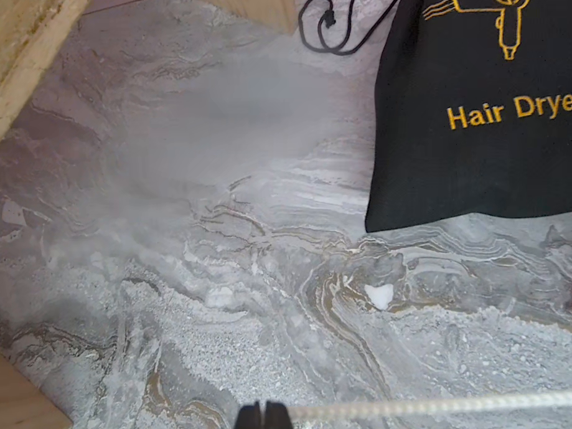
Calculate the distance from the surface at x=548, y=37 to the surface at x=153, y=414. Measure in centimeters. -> About 39.0 centimeters
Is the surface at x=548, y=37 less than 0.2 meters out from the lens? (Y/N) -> N
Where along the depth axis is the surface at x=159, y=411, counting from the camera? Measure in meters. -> About 0.342 meters
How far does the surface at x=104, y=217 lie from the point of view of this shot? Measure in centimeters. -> About 38.7 centimeters
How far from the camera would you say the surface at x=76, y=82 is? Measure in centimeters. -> About 42.6 centimeters
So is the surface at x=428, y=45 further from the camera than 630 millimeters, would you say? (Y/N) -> N
